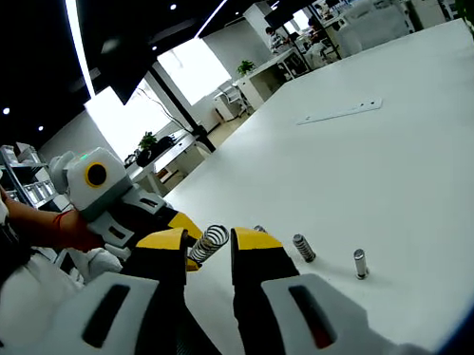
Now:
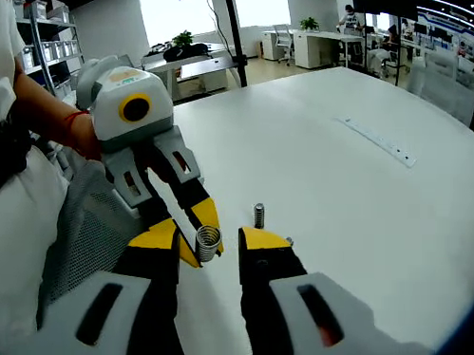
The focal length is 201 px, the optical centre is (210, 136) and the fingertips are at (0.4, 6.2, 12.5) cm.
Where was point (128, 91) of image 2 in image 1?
[86, 162]
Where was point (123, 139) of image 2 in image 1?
[98, 204]
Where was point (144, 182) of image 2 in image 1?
[126, 227]
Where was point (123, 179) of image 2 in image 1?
[109, 233]
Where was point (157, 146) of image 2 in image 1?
[126, 202]
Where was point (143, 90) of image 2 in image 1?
[96, 158]
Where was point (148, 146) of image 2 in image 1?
[120, 205]
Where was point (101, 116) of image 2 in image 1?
[72, 187]
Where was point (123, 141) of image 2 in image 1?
[99, 206]
